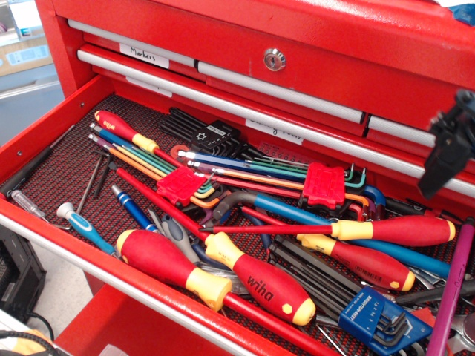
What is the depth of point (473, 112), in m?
0.234
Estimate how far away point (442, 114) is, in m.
0.255
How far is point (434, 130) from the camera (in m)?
0.255
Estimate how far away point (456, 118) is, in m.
0.259
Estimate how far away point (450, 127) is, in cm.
25.1
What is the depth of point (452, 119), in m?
0.248
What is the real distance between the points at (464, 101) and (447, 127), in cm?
1.8
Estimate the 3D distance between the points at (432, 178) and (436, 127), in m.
0.033
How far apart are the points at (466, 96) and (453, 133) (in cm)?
2.1
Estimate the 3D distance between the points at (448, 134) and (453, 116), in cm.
1.1
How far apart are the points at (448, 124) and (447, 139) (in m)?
0.009
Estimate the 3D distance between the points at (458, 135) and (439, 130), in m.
0.012
